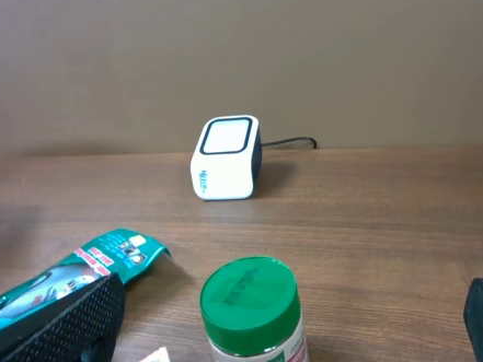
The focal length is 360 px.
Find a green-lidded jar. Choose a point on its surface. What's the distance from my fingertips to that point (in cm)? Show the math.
Where the fingertips would meet: pixel (293, 294), depth ≈ 9.5 cm
Green-lidded jar: pixel (250, 301), depth ≈ 22.6 cm
Ahead = object depth - fingertip depth = 22.6 - 9.5 = 13.1 cm
Right of the fingertips ≈ -2.8 cm
Down from the fingertips ≈ 5.3 cm
Total distance = sqrt(ahead^2 + right^2 + down^2) = sqrt(13.1^2 + (-2.8)^2 + 5.3^2) = 14.4 cm
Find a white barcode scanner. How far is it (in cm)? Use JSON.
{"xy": [226, 161], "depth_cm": 49.7}
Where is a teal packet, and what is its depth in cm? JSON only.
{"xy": [121, 253], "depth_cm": 36.9}
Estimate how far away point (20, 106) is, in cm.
73.7
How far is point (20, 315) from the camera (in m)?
0.31
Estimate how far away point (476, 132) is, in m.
0.57
